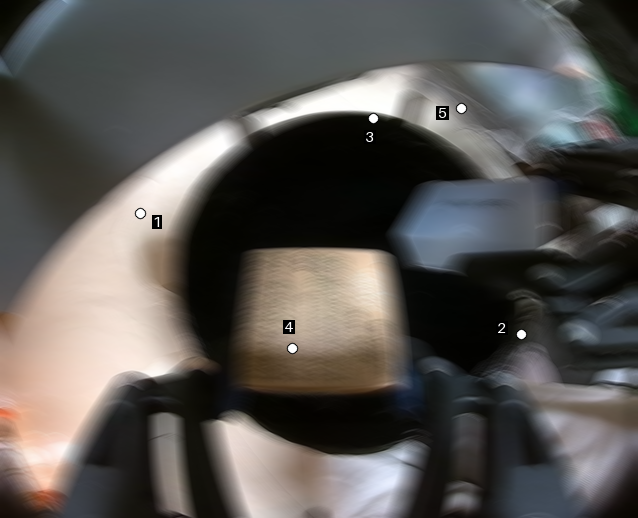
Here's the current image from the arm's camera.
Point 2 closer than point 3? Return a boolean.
True
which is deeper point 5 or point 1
point 1
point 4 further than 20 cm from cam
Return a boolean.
False
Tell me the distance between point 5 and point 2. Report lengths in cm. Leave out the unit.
45.8
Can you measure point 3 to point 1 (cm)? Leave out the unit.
106.0
